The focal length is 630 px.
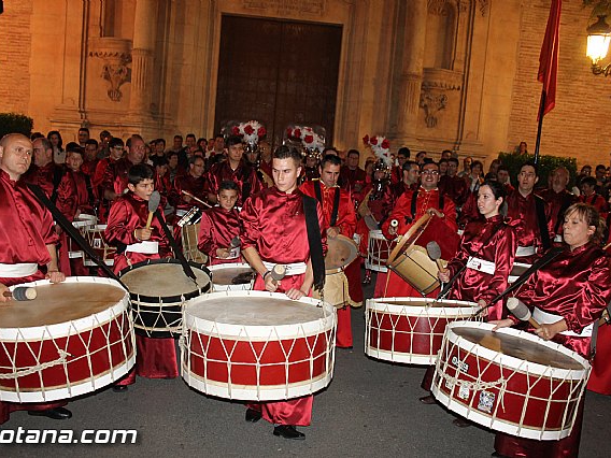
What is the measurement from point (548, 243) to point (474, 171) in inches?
261

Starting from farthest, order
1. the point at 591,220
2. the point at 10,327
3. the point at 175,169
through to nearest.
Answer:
the point at 175,169 → the point at 591,220 → the point at 10,327

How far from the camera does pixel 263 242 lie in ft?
14.3

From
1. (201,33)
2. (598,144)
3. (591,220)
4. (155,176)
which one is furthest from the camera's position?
(598,144)

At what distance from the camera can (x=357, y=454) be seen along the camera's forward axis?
4091 mm

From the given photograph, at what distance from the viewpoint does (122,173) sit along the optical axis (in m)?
8.70

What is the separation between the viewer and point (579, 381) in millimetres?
3275

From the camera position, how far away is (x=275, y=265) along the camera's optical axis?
4.21m

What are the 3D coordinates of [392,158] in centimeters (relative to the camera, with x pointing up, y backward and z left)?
(132, -1170, -162)

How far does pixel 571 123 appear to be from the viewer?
18.9 m

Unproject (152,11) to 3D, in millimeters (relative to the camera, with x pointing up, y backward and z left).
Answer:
(4977, -14440, 3500)

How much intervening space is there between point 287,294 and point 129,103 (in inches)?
486

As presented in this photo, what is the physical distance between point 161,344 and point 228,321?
1923 millimetres

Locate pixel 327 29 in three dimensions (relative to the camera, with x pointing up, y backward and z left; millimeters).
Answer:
(5046, -15874, -559)

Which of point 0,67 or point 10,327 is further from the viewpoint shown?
point 0,67

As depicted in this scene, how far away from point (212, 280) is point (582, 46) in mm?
17540

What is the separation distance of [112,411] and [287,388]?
180cm

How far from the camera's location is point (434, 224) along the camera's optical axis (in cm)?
566

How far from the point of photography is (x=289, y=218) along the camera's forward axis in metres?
4.32

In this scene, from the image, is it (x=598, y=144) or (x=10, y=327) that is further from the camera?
(x=598, y=144)

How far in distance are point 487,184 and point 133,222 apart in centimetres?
282

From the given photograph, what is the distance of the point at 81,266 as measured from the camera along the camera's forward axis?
7.44 m

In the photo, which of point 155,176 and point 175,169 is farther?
point 175,169
